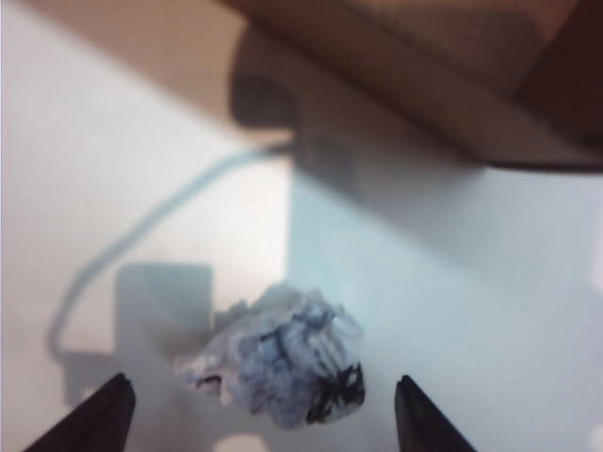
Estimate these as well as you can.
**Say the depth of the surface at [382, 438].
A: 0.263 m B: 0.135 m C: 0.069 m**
B

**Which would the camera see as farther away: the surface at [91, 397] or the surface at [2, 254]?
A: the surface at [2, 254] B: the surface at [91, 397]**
A

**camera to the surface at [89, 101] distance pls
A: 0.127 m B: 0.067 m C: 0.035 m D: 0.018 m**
A

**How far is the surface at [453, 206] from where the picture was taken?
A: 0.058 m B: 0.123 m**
B

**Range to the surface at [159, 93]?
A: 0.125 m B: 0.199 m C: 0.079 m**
A

